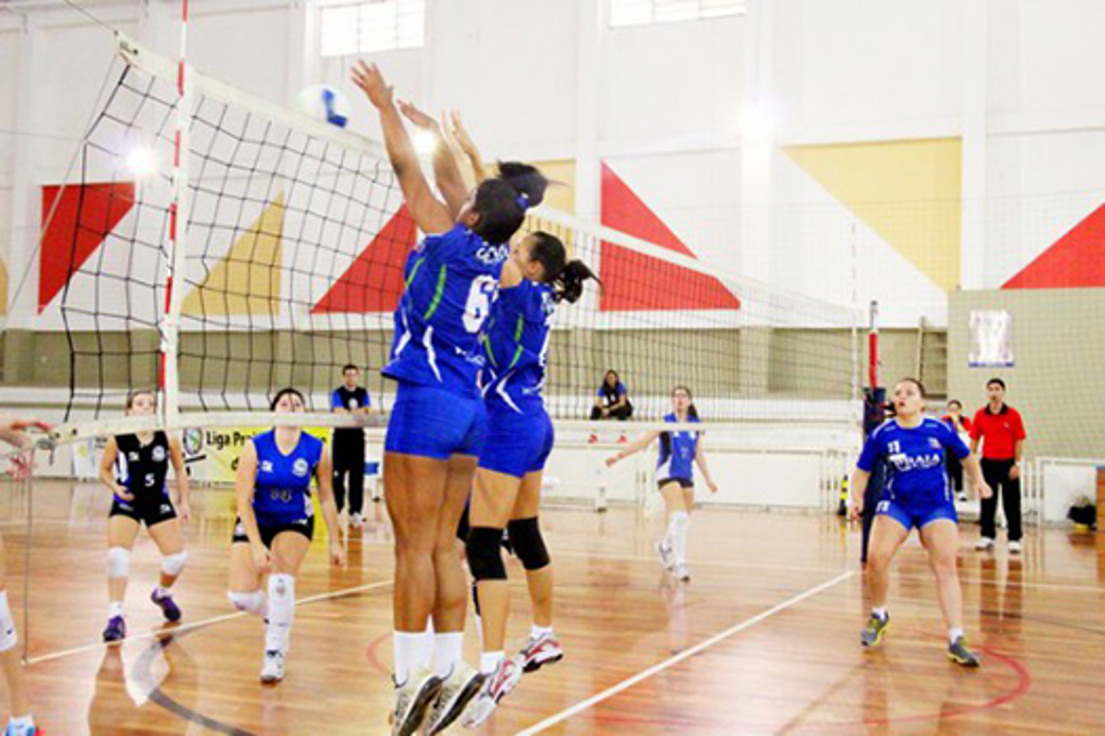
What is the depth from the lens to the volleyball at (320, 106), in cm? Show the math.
Opposite edges: (298, 96), (348, 116)
True size parallel to the image plane ≈ 24.7 cm
Apparent size = √((348 − 298)² + (116 − 96)²) = 54 px
Focal length ≈ 1110 px
Distance = focal length × true size ÷ apparent size = 1110 × 24.7 ÷ 54 = 507.7 cm
